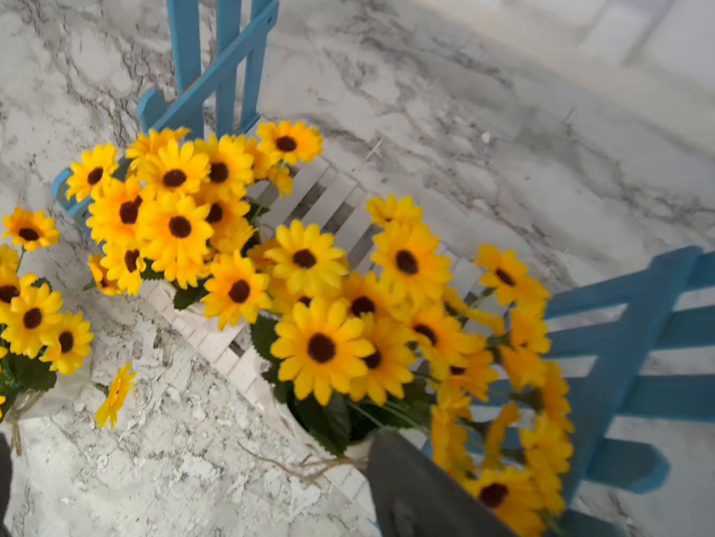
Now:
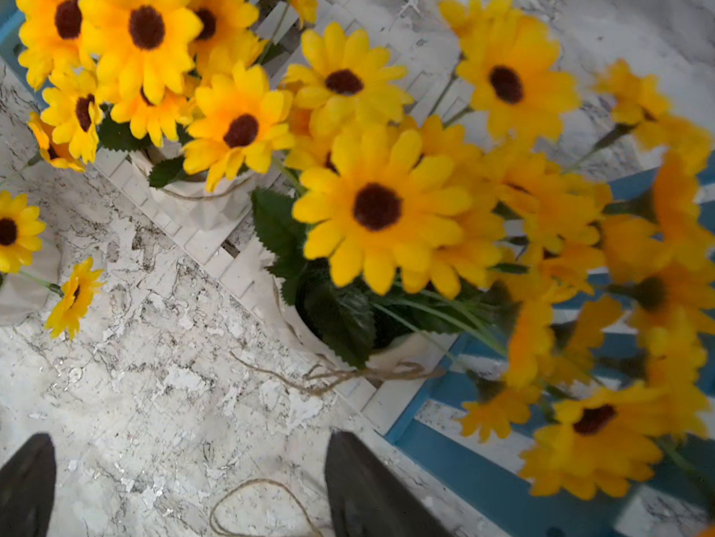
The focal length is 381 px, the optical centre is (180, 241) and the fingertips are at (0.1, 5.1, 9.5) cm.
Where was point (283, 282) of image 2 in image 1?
[274, 387]
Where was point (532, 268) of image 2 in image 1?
[443, 381]
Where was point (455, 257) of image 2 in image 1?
[382, 377]
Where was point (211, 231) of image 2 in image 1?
[219, 334]
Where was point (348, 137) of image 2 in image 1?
[302, 304]
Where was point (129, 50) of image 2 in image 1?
[168, 238]
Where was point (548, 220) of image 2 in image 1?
[447, 350]
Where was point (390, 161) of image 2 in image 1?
[327, 320]
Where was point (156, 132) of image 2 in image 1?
[182, 279]
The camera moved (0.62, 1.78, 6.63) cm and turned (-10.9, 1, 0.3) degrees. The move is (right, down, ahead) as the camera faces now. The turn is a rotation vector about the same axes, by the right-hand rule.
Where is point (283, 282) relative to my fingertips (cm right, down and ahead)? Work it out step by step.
In image 1: (274, 387)
Lens distortion: small, but non-square pixels can throw off triangulation
Estimated depth ≈ 16.7 cm
Right of the camera = (x − centre x) × depth ÷ focal length = (283 − 180) × 16.7 ÷ 381 = 4.5 cm
Down from the camera = (y − centre y) × depth ÷ focal length = (282 − 241) × 16.7 ÷ 381 = 1.8 cm
Offset = (right, down, depth) − fingertips = (4.5, 1.8, 16.7) − (0.1, 5.1, 9.5) = (4.4, -3.3, 7.2) cm
Would the fingertips close on that exact spot? no
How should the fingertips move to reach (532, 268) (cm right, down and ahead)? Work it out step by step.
In image 1: (443, 381)
Lens distortion: small
Corrected for the turn = (443, 381) rotated by (10.9, -1, -0.3) degrees = (421, 301)
Parallax in x = 421 − 532 = -111 px
Pixels from centre = 421 − 180 = 241 px
Depth = (focal length × move right − pixels from centre × move ahead) ÷ parallax = (381 × 0.62 − 241 × 6.63) ÷ (-111) = (236.22 − 1597.83) ÷ (-111) = -1361.61 ÷ (-111) = 12.3 cm
Right of the camera = (x − centre x) × depth ÷ focal length = (532 − 180) × 12.3 ÷ 381 = 11.4 cm
Down from the camera = (y − centre y) × depth ÷ focal length = (268 − 241) × 12.3 ÷ 381 = 0.9 cm
Offset = (right, down, depth) − fingertips = (11.4, 0.9, 12.3) − (0.1, 5.1, 9.5) = (11.3, -4.2, 2.8) cm
Would the fingertips close on that exact spot? no
